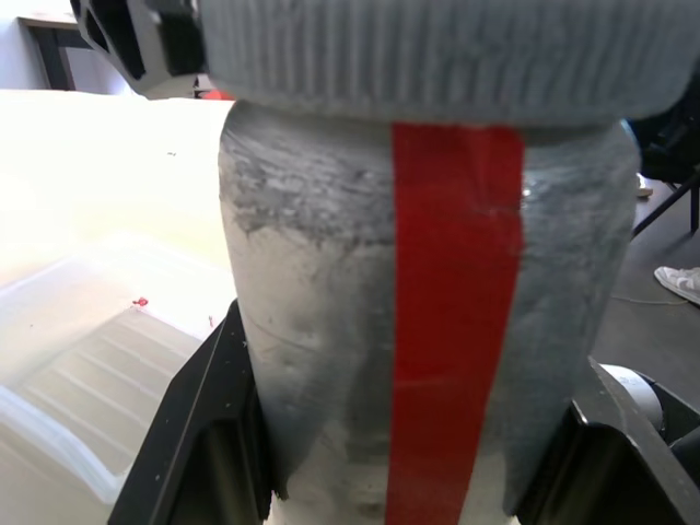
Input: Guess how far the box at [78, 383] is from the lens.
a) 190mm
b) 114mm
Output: a)
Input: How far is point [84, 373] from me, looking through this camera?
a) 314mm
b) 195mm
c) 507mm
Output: b)
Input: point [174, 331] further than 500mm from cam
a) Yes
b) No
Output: b)
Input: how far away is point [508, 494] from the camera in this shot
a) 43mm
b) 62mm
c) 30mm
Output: b)
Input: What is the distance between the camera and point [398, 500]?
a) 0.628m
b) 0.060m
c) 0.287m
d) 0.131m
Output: b)
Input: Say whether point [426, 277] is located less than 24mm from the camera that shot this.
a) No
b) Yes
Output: a)
